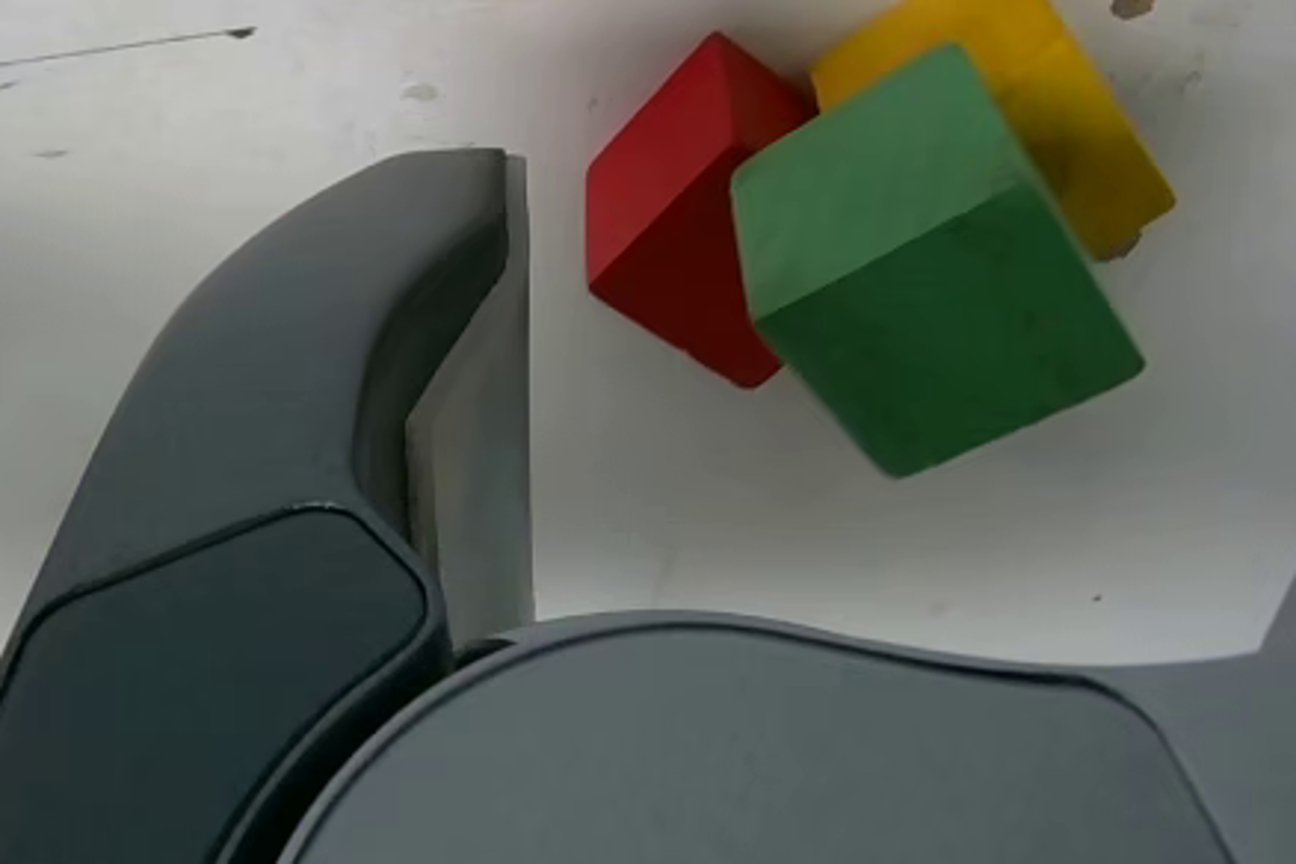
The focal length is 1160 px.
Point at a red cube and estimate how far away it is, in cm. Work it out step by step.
Location: (661, 235)
Opposite edges: (672, 343), (715, 33)
Span in the image = sqrt((715 - 672)**2 + (343 - 33)**2) = 313 px
True span ~ 5.6 cm
Distance from the camera = focal length * true span / span in the image = 1160 * 5.6 / 313 = 20.8 cm
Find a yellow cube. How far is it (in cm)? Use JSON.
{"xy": [983, 4], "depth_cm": 18.8}
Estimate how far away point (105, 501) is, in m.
0.079
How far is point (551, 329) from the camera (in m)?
0.260
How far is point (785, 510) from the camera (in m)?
0.290
